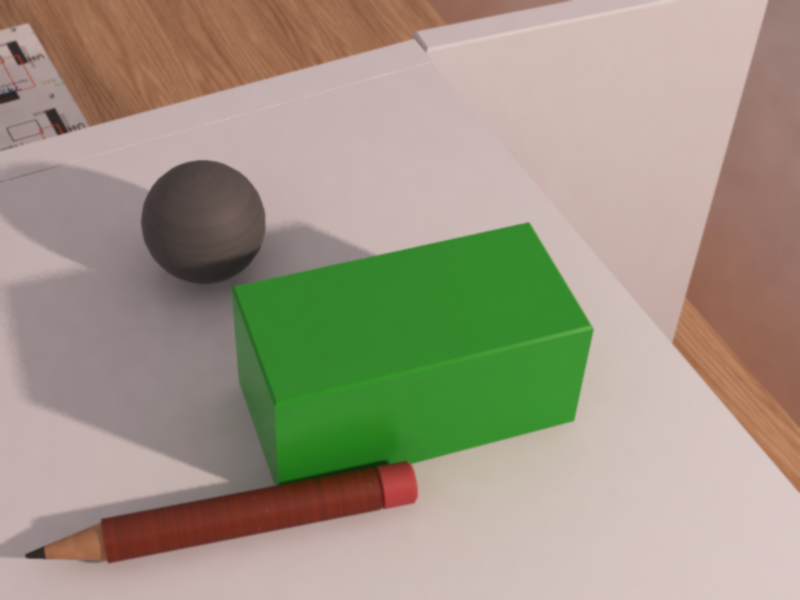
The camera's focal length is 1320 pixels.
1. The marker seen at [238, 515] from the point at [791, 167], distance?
783 mm
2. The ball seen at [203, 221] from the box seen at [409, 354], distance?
88 mm
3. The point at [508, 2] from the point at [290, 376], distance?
1089 mm
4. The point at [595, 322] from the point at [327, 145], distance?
124 mm
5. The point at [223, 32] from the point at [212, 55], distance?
37 mm
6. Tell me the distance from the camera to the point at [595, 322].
429 mm
